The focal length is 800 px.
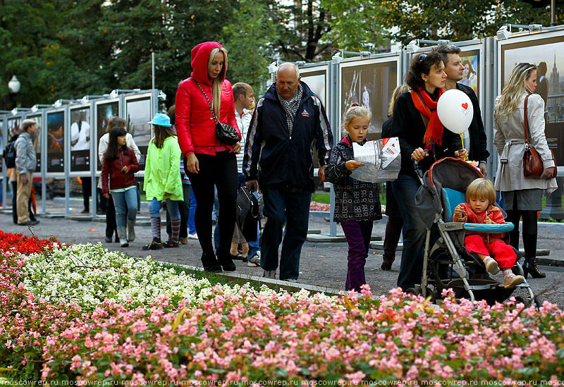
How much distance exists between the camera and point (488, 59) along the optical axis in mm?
9570

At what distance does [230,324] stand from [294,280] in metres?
3.11

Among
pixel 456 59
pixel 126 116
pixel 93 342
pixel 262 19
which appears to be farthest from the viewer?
pixel 262 19

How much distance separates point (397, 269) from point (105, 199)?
1251 cm

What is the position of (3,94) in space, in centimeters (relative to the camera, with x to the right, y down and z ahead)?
(-1324, -469, 3784)

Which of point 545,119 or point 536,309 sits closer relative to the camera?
point 536,309

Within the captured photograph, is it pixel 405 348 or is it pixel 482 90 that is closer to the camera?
pixel 405 348

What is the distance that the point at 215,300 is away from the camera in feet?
14.7

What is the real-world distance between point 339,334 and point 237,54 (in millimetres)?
22863

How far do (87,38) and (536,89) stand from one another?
101ft

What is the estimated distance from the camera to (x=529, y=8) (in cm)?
2662

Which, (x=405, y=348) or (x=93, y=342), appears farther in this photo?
(x=93, y=342)

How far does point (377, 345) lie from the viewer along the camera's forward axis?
3326mm

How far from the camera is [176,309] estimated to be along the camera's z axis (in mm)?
4828

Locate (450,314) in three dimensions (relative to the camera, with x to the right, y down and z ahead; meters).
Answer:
(0.83, 0.60, 3.92)

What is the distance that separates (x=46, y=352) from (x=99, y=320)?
51 centimetres

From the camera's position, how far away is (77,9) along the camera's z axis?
125 feet

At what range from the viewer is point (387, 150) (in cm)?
590

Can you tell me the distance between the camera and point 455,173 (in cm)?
594

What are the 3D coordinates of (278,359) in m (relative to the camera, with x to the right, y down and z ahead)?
(-0.02, 0.65, 3.14)

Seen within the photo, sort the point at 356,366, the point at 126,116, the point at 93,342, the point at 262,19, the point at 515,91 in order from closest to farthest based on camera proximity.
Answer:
the point at 356,366, the point at 93,342, the point at 515,91, the point at 126,116, the point at 262,19

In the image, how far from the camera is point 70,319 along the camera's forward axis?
5133 millimetres

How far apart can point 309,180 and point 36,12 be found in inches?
1423
